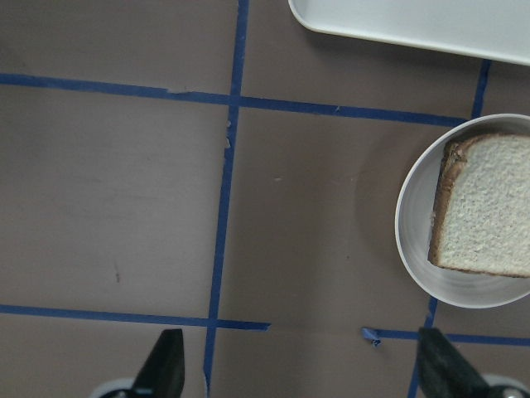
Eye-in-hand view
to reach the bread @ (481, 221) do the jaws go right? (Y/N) Y
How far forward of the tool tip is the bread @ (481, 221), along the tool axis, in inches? 8.6
